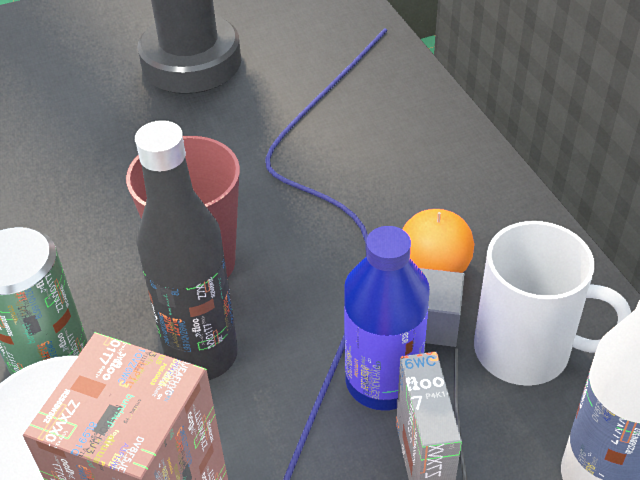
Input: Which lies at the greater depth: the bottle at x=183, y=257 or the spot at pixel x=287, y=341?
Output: the spot at pixel x=287, y=341
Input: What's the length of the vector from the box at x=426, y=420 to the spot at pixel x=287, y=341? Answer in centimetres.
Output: 19.0 cm
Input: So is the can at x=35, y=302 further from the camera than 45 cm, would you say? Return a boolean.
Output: true
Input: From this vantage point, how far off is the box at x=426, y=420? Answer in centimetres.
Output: 61.3 cm
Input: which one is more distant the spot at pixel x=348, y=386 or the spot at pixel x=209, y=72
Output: the spot at pixel x=209, y=72
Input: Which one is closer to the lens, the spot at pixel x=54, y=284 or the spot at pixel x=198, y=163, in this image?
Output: the spot at pixel x=54, y=284
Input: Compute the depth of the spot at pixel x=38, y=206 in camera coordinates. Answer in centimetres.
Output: 89.1 cm
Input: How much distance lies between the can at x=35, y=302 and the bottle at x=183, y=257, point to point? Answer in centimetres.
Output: 12.1 cm
